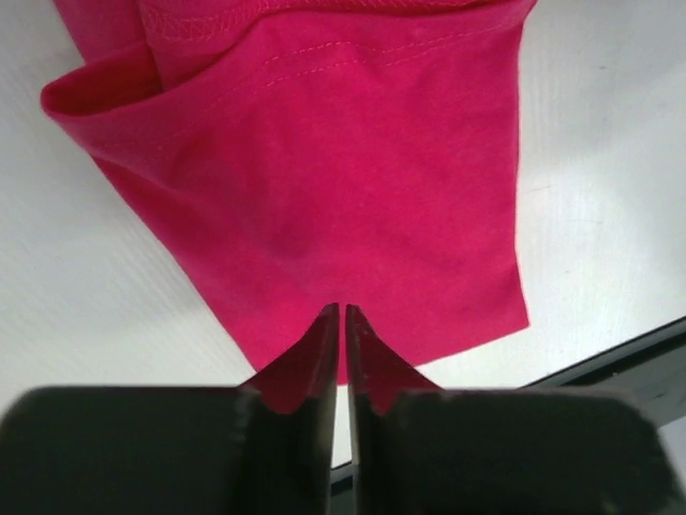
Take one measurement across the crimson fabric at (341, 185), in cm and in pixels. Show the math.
Actual span ≈ 16.2 cm
Edge pixels: (114, 185), (515, 185)
Apparent span = 515 − 114 = 401 px
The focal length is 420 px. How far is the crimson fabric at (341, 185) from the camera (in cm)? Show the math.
Distance = focal length × actual span ÷ apparent span = 420 × 16.2 ÷ 401 = 17.0 cm
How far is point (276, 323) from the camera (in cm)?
20.5
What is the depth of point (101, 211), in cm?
16.8
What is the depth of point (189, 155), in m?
0.14
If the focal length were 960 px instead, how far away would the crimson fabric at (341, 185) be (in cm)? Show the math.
Distance = focal length × actual span ÷ apparent span = 960 × 16.2 ÷ 401 = 38.8 cm
